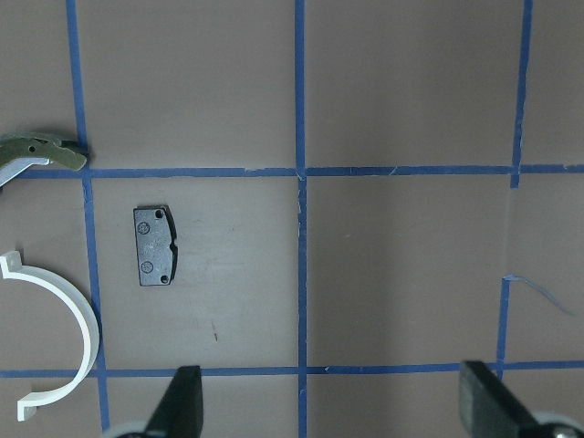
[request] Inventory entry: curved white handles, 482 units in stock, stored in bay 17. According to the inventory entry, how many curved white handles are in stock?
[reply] The inventory entry records 482 units in stock.
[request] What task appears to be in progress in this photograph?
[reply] A gripper appears to be positioned above a surface marked with a grid, possibly in preparation for picking up one of the parts on it.
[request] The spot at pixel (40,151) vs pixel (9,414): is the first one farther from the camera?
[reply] no
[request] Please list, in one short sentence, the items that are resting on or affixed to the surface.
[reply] There are a dark plate with a bevelled edge and small round holes, a white curved piece with flat ends, an olive-green curved piece beside a silver-coloured part, and strips of blue tape.
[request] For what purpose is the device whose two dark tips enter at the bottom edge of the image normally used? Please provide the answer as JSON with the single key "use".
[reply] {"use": "grasping and holding objects"}
